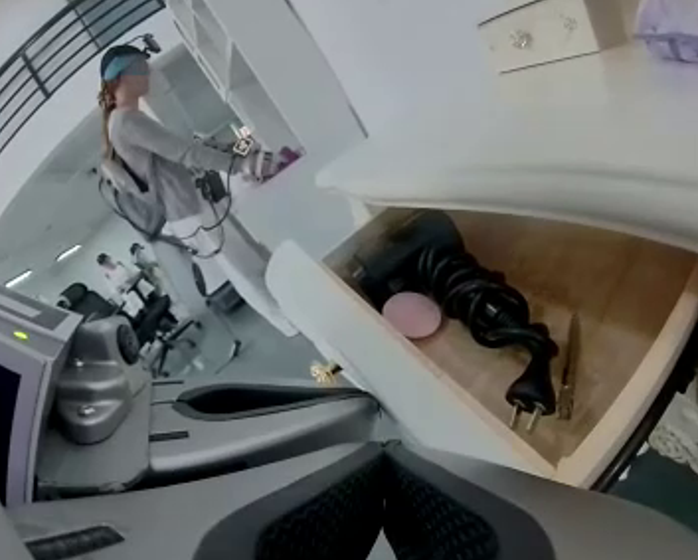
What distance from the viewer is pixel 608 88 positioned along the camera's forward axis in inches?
5.83

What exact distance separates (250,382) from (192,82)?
4.138 meters

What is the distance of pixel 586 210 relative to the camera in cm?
10.3

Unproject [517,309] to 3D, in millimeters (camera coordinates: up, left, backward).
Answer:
(-21, -120, -192)

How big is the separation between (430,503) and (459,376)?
0.520ft

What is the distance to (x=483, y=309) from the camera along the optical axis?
0.205 meters

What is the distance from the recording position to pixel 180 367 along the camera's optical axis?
2.381 metres

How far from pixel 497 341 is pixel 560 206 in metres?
0.110

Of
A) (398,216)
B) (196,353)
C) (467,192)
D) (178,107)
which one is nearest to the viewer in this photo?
(467,192)

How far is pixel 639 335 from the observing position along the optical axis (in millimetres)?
144

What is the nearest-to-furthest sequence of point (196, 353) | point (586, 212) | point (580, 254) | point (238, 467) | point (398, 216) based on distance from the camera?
point (238, 467), point (586, 212), point (580, 254), point (398, 216), point (196, 353)

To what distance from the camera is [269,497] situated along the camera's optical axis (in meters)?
0.066

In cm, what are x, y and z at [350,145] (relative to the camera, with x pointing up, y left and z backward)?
(53.0, 0.0, -112.5)

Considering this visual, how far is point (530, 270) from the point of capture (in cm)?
23.3

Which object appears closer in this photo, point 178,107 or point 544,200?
point 544,200

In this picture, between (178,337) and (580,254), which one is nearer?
(580,254)

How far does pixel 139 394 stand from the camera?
10.5 cm

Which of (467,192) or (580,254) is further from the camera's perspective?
(580,254)

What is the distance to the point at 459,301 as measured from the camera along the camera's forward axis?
22.3 centimetres

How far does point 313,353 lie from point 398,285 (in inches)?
50.80

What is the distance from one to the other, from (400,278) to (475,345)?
0.098 meters

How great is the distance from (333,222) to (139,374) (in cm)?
112.4

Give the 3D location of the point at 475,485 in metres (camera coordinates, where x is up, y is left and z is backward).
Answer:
(-0.056, -0.033, -0.066)
